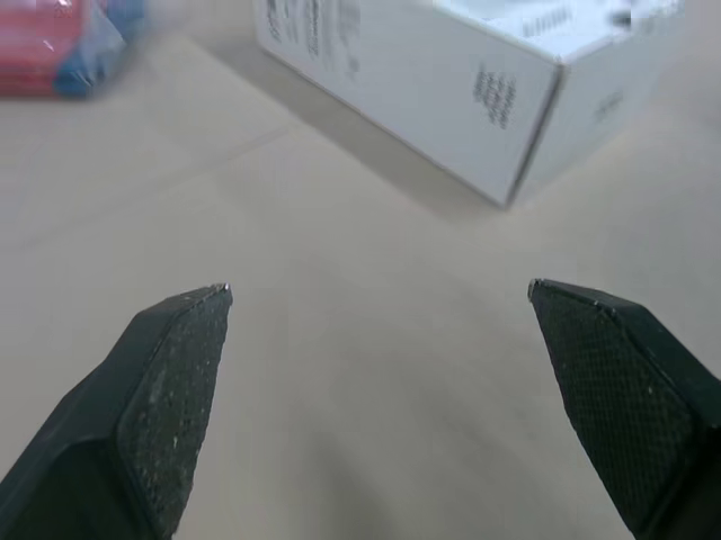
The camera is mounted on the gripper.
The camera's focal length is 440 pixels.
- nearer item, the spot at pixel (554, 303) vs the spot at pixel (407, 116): spot at pixel (554, 303)
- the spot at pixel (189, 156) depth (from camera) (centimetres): 28.9
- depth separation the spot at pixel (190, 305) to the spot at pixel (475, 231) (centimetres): 16.8
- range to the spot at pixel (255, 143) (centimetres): 30.1
